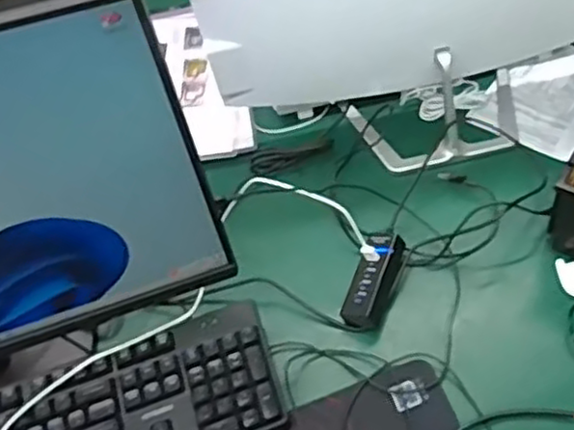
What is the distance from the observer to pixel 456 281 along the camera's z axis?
0.785m

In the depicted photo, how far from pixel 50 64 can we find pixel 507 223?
0.559 meters

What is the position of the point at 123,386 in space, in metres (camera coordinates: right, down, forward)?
(-0.156, 0.163, 0.719)

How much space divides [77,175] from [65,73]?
0.098m

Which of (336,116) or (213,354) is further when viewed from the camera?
(336,116)

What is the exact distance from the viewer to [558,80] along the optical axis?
0.959 m

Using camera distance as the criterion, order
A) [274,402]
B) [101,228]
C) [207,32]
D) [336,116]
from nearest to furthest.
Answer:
[101,228] → [274,402] → [207,32] → [336,116]

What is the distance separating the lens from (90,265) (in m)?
0.636

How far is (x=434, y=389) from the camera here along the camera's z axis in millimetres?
708

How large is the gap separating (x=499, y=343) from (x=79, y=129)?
47.0cm

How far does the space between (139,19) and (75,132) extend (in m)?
0.107

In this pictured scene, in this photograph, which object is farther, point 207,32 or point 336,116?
point 336,116

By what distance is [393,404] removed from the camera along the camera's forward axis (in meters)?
0.702

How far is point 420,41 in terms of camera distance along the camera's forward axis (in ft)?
2.947

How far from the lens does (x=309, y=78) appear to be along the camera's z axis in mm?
900

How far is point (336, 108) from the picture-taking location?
960 millimetres

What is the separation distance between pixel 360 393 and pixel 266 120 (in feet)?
1.454

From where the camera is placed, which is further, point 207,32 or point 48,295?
point 207,32

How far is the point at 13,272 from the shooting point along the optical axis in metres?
0.618

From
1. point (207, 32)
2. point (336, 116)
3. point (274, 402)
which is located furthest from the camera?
point (336, 116)

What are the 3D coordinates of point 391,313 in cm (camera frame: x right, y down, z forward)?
(11.5, 10.7, 77.0)

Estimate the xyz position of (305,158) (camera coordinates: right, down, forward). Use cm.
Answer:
(2.5, -7.5, 91.6)

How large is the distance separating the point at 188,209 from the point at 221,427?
8.62 inches
